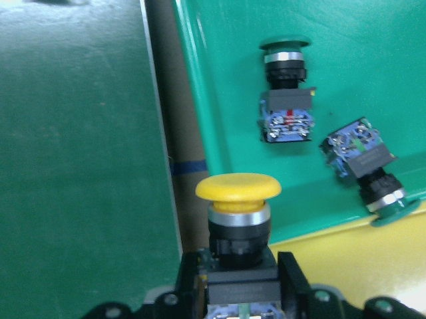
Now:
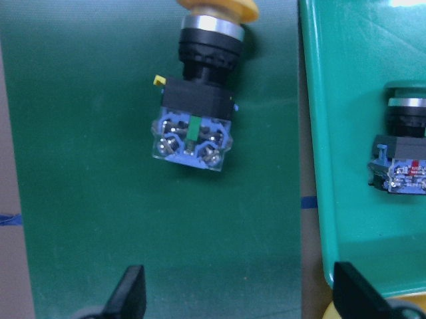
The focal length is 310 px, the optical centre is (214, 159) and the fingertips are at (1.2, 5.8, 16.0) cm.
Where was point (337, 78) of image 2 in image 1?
[218, 45]
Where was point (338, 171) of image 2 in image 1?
[230, 131]
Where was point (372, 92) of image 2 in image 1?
[253, 53]
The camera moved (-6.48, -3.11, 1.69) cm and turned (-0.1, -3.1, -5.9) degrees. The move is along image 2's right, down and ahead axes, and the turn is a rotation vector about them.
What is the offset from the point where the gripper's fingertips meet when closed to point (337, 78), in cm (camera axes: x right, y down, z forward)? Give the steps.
In image 1: (218, 45)
Lens distortion: small
Corrected for the turn = (218, 45) rotated by (0.1, 3.1, 5.9) degrees = (247, 46)
Disparity in x = 247 − 337 = -90 px
Pixels from centre = 247 − 214 = 33 px
Depth = (focal length × move right − pixels from centre × move ahead) ÷ disparity = (310 × (-6.48) − 33 × 1.69) ÷ (-90) = (-2008.8 − 55.77) ÷ (-90) = -2064.57 ÷ (-90) = 22.9 cm
Right of the camera = (x − centre x) × depth ÷ focal length = (337 − 214) × 22.9 ÷ 310 = 9.1 cm
Down from the camera = (y − centre y) × depth ÷ focal length = (78 − 159) × 22.9 ÷ 310 = -6.0 cm
Offset = (right, down, depth) − fingertips = (9.1, -6.0, 22.9) − (1.2, 5.8, 16.0) = (7.9, -11.8, 6.9) cm
Would the fingertips close on that exact spot? no
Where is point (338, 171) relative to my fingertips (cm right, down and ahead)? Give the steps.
In image 1: (230, 131)
Lens distortion: small
Corrected for the turn = (230, 131) rotated by (0.1, 3.1, 5.9) degrees = (250, 133)
Disparity in x = 250 − 338 = -88 px
Pixels from centre = 250 − 214 = 36 px
Depth = (focal length × move right − pixels from centre × move ahead) ÷ disparity = (310 × (-6.48) − 36 × 1.69) ÷ (-88) = (-2008.8 − 60.84) ÷ (-88) = -2069.64 ÷ (-88) = 23.5 cm
Right of the camera = (x − centre x) × depth ÷ focal length = (338 − 214) × 23.5 ÷ 310 = 9.4 cm
Down from the camera = (y − centre y) × depth ÷ focal length = (171 − 159) × 23.5 ÷ 310 = 0.9 cm
Offset = (right, down, depth) − fingertips = (9.4, 0.9, 23.5) − (1.2, 5.8, 16.0) = (8.2, -4.9, 7.5) cm
Would the fingertips close on that exact spot? no
